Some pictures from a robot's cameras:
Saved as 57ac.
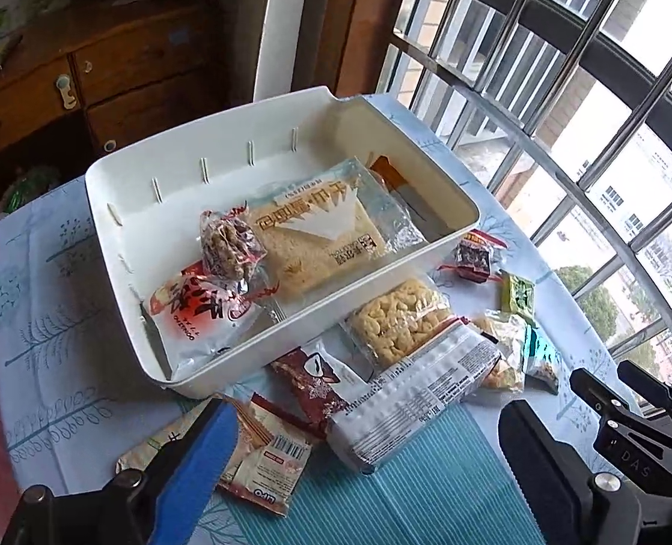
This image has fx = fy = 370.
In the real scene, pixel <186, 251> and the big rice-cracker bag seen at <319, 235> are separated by 14.6cm, point to point.
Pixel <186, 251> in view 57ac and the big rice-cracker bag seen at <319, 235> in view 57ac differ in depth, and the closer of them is the big rice-cracker bag seen at <319, 235> in view 57ac.
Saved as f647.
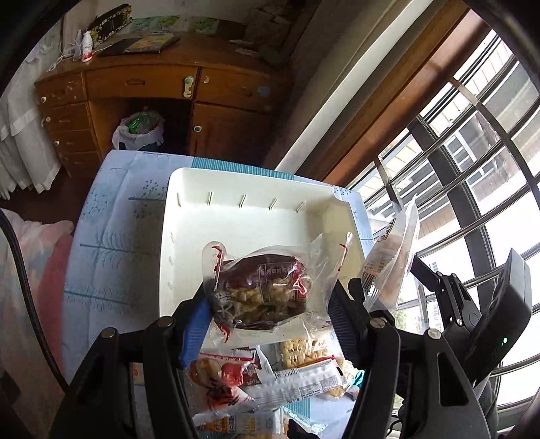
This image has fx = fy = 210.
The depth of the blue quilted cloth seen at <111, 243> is 26.8cm.
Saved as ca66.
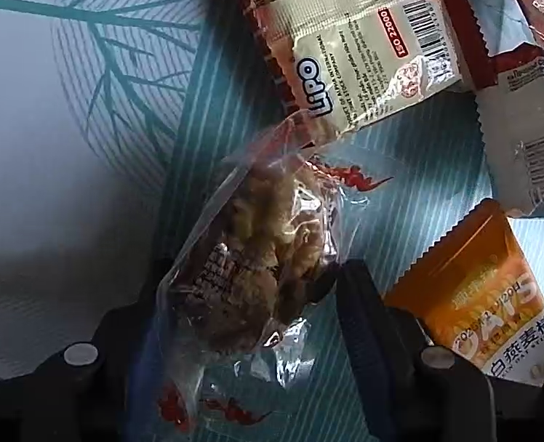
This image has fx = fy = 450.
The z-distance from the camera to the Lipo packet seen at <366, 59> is 11.9cm.
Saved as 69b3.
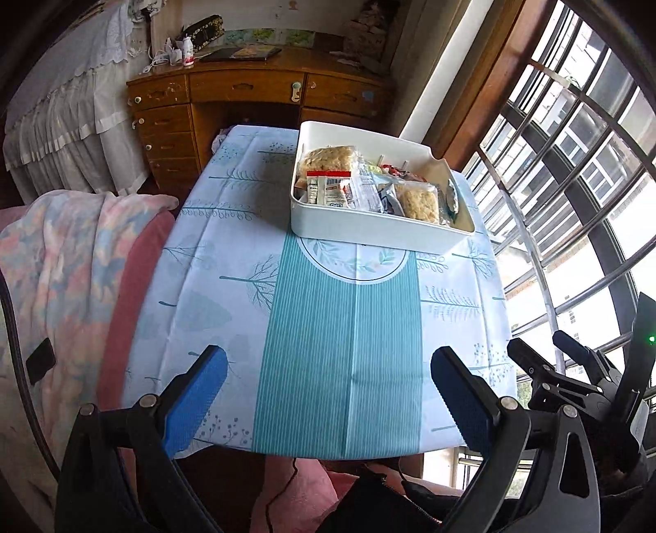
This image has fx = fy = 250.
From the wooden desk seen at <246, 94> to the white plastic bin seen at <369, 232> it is 84.8cm.
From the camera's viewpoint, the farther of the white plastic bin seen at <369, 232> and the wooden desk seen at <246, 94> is the wooden desk.
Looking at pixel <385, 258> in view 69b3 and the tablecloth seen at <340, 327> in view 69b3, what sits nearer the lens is the tablecloth seen at <340, 327> in view 69b3.
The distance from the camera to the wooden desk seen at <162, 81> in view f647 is 52.2cm.
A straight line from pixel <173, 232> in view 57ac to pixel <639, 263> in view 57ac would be 57.8cm long.
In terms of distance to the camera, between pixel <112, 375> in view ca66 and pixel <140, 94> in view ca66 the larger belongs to pixel <140, 94> in view ca66.
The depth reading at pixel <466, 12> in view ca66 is 12.9cm.
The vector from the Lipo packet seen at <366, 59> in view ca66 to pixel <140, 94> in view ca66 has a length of 6.4cm.
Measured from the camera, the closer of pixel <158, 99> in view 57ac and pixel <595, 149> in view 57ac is pixel <595, 149> in view 57ac.
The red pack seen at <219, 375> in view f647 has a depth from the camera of 19.0cm.
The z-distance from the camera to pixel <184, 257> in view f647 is 30.6cm.
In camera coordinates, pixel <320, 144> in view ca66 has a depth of 12.0cm.
